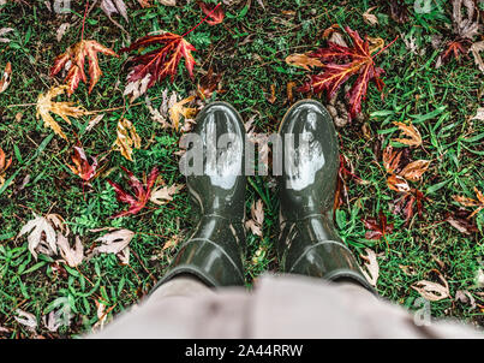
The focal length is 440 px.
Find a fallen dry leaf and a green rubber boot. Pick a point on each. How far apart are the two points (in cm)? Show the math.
Fallen dry leaf: pixel (156, 61), depth ≈ 77.4 cm
Green rubber boot: pixel (311, 198), depth ≈ 74.9 cm
Offset in the image plane ≈ 36.2 cm
Depth offset = 77.4 - 74.9 = 2.5 cm
Straight-line distance = sqrt(offset in the image plane^2 + depth offset^2) = sqrt(36.2^2 + 2.5^2) = 36.3 cm
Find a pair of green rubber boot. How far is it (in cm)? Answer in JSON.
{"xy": [297, 201], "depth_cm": 74.7}
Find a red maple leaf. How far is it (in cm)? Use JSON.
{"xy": [346, 70], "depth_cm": 76.8}
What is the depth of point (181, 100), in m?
0.790
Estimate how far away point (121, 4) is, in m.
0.773
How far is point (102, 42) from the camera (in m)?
0.788
